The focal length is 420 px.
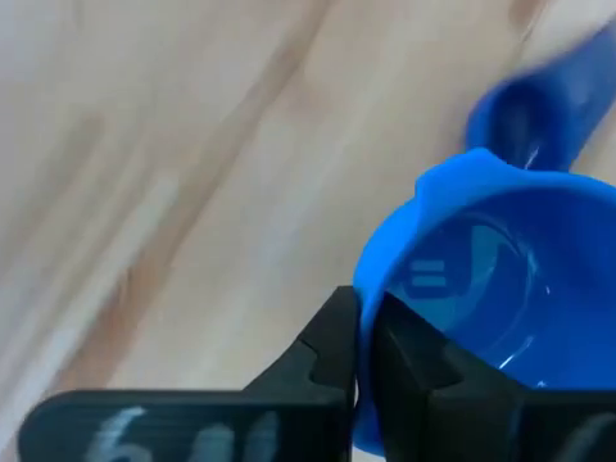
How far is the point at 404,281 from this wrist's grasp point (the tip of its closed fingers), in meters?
0.020

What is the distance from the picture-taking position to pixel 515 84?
170mm

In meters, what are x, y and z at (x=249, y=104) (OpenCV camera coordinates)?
(-0.022, -0.047, 0.157)

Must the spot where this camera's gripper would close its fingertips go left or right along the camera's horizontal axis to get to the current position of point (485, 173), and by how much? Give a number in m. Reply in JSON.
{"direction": "right", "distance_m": 0.021}

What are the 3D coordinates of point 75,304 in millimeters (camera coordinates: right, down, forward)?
(-78, 25, 142)

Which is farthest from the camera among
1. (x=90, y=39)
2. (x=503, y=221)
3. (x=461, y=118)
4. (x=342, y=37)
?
(x=461, y=118)

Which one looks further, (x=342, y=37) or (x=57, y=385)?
(x=342, y=37)

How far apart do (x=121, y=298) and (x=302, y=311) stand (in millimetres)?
67

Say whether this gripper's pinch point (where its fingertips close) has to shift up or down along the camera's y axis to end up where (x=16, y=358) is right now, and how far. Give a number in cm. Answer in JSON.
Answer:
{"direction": "down", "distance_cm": 2.2}

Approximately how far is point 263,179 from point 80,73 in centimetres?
6.9

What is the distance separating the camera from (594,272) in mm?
105

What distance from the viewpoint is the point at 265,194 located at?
0.528ft

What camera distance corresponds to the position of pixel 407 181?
0.594ft

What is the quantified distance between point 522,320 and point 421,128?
0.095 meters

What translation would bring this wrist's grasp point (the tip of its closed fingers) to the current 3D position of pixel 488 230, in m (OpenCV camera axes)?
(0.038, -0.020, 0.011)

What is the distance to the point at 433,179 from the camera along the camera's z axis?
0.082 meters

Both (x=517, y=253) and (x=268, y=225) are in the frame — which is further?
(x=268, y=225)

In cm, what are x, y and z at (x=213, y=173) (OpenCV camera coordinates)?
(-3.5, -2.1, 15.4)

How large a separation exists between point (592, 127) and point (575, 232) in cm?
12.2

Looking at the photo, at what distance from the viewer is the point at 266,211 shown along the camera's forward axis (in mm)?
162

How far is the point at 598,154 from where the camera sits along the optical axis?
0.219 metres

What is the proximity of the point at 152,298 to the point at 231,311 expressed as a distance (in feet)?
0.095

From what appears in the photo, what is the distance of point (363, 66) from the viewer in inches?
6.74

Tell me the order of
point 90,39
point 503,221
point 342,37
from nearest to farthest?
point 503,221, point 90,39, point 342,37

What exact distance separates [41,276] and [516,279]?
0.495 ft

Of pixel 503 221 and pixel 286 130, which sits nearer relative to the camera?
pixel 503 221

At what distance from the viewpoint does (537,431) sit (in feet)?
0.116
